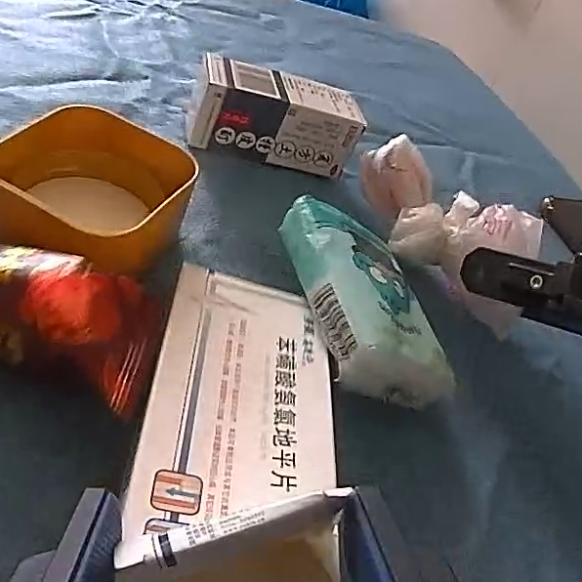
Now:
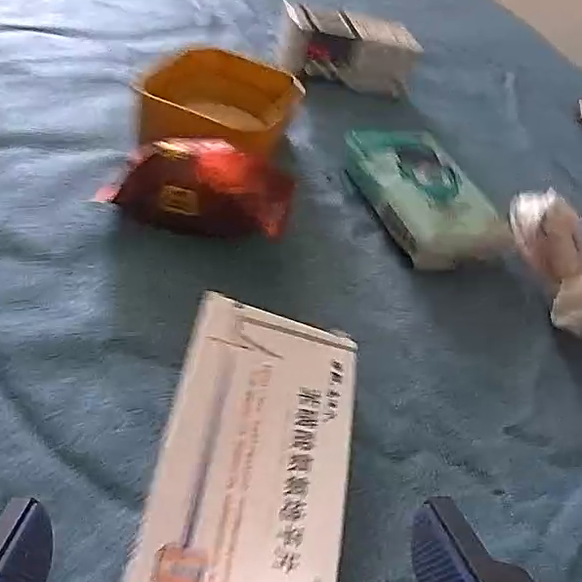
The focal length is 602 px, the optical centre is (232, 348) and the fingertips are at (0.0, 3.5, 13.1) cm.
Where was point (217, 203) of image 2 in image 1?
[46, 355]
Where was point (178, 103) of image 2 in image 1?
[26, 190]
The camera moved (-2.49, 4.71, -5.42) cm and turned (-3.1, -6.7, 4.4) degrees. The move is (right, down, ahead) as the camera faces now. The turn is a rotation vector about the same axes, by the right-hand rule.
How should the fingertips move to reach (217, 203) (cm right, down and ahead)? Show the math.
Match in image 1: (46, 355)
Lens distortion: small
With the camera's turn undone = (46, 355) rotated by (3.1, 6.7, -4.4) degrees = (120, 334)
Disparity in y = 334 - 203 = 131 px
Pixels from centre = 334 - 348 = -14 px
Depth = (focal length * move down - pixels from centre * move ahead) / disparity = (602 * 4.71 - (-14) * (-5.42)) / 131 = (2835.42 - 75.88) / 131 = 2759.54 / 131 = 21.1 cm
Right of the camera = (x - centre x) * depth / focal length = (217 - 232) * 21.1 / 602 = -0.5 cm
Down from the camera = (y - centre y) * depth / focal length = (203 - 348) * 21.1 / 602 = -5.1 cm
From the fingertips = (right, down, depth) - fingertips = (-0.5, -5.1, 21.1) - (0.0, 3.5, 13.1) = (-0.5, -8.6, 8.0) cm
If I closed now, would that point be between the fingertips? no
